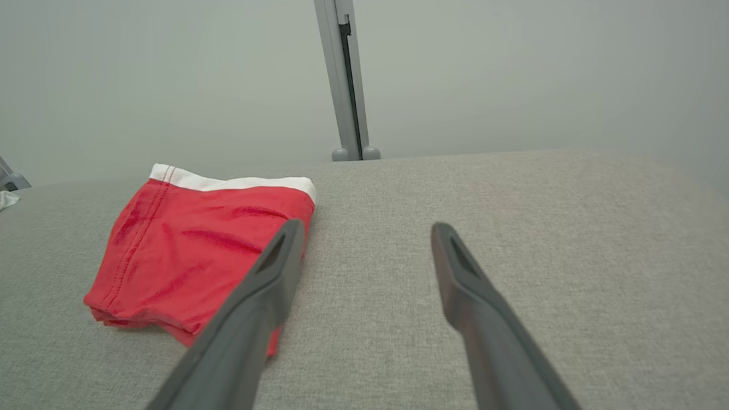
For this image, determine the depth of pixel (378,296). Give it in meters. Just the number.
0.238
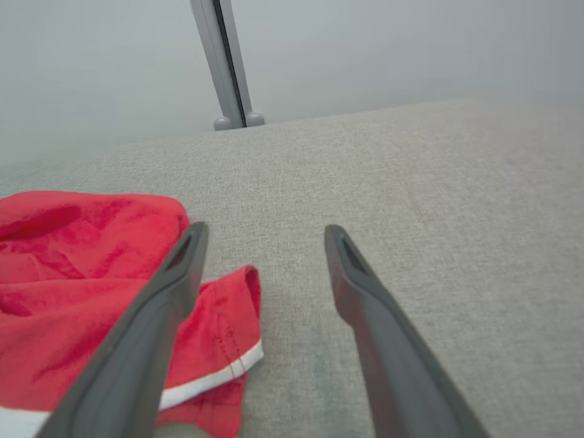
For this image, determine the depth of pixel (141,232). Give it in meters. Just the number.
0.177
